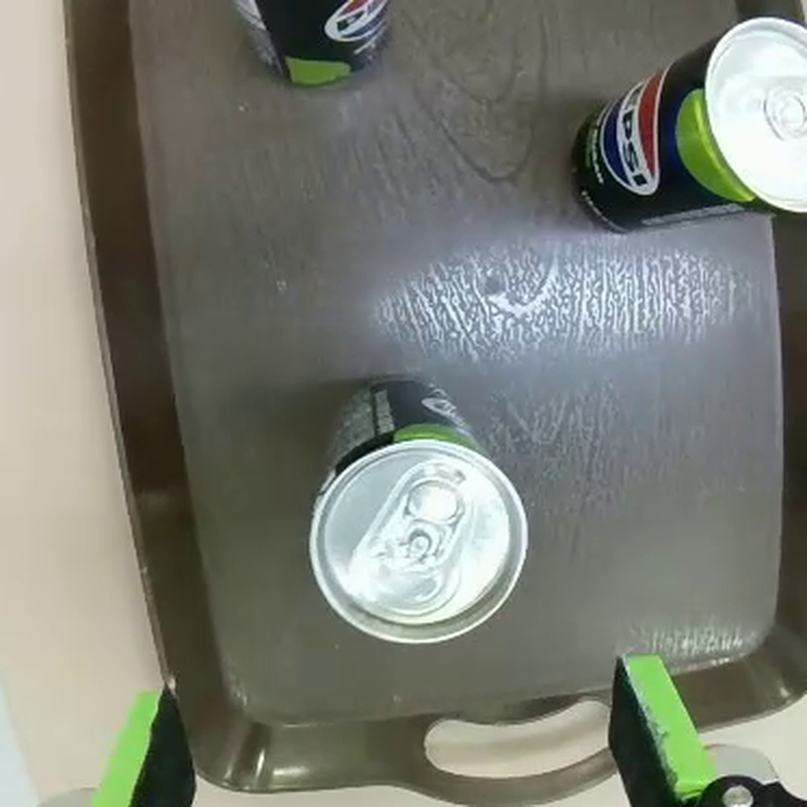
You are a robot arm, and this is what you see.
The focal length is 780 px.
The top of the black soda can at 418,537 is 4.9 in above the tabletop.
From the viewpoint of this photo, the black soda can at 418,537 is 7.2 in away.
